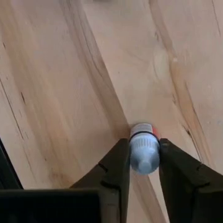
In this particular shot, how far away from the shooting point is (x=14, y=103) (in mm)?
146

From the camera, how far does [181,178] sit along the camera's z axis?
0.218ft

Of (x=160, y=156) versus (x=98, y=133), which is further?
(x=98, y=133)

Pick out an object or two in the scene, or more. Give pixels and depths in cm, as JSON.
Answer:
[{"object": "glue bottle", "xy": [142, 152], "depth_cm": 9.2}]

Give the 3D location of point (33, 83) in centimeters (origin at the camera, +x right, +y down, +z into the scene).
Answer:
(-5.3, -1.9, 14.1)

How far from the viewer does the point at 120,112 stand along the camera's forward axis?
13.1cm

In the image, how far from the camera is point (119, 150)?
0.086m

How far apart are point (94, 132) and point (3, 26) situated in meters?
0.094

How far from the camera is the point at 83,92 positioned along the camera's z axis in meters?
0.135

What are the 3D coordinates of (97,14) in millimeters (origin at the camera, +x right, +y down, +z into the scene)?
(-8, -60, 126)

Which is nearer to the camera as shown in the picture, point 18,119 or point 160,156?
point 160,156

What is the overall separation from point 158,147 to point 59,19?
0.333 ft

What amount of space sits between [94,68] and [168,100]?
5.1 cm

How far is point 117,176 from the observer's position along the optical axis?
0.211 feet

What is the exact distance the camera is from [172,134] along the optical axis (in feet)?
0.415

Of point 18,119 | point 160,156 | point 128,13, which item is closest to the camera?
point 160,156

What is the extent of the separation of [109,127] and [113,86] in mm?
27

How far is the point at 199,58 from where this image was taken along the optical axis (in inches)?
4.60
